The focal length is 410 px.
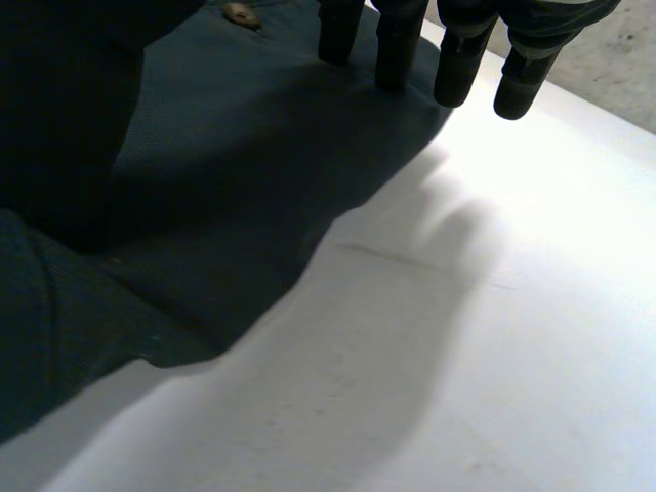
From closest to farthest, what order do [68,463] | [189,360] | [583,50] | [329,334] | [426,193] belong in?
1. [68,463]
2. [189,360]
3. [329,334]
4. [426,193]
5. [583,50]

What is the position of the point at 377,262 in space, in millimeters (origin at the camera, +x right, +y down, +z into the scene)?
(21, 8, 162)

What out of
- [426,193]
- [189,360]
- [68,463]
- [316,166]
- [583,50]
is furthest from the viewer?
[583,50]

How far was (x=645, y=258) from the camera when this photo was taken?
230 millimetres

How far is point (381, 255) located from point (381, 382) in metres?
0.06

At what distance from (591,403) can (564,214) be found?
13.5 centimetres

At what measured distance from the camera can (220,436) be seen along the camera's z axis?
0.324 feet

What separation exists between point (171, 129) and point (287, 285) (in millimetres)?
72

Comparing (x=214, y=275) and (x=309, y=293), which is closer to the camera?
(x=214, y=275)

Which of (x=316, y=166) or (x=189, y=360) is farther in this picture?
(x=316, y=166)

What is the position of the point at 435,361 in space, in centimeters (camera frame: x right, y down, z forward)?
(3.7, 4.0, 13.4)

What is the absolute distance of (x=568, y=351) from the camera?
156 millimetres

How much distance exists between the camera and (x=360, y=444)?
10.7 cm

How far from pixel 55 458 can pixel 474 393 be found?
0.12 metres

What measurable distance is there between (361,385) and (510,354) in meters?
0.06

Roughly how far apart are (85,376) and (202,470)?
0.04m

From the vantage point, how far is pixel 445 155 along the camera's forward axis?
0.837ft

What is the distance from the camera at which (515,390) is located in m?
0.14

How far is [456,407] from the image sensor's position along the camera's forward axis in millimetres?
124

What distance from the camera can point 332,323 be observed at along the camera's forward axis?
5.26 inches

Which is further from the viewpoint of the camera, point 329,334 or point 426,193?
point 426,193

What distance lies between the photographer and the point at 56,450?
8.7cm

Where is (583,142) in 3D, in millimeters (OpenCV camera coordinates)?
(237, -91, 366)
